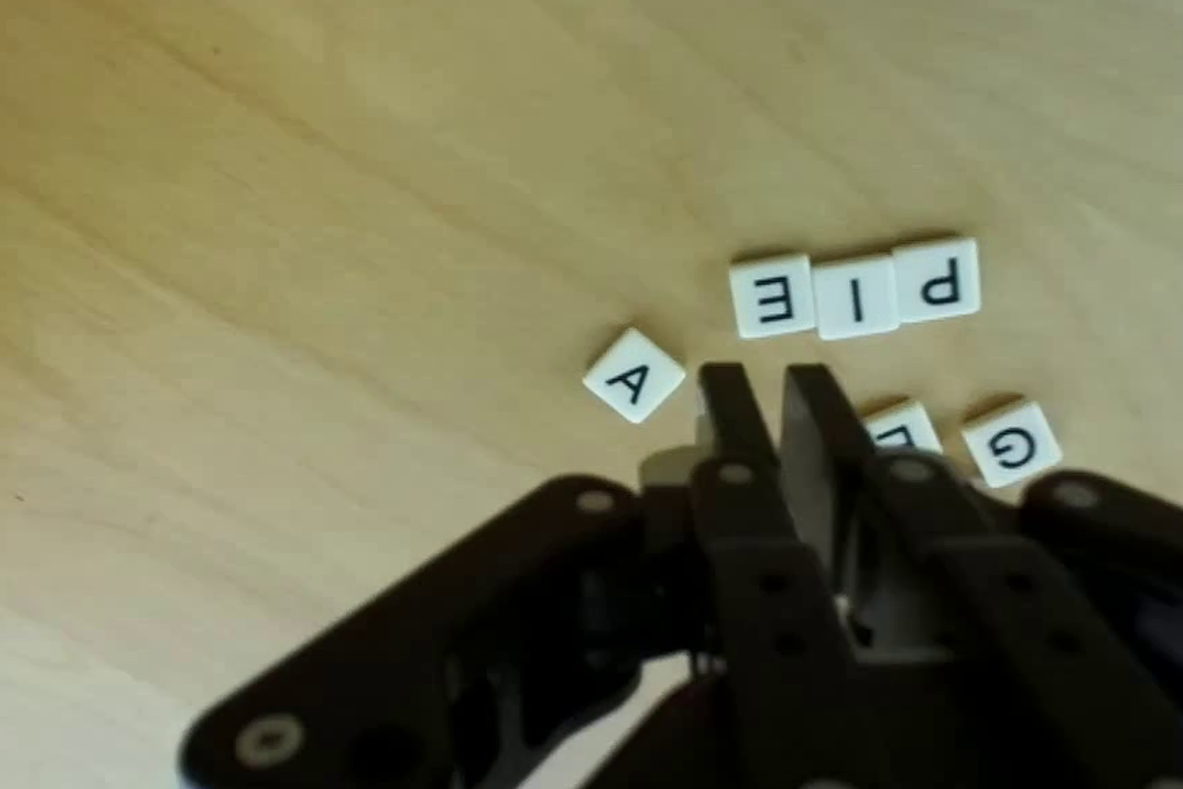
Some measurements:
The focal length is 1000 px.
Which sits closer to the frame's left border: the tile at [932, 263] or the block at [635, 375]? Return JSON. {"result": "the block"}
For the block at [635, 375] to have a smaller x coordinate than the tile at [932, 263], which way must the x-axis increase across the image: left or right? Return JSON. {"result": "right"}
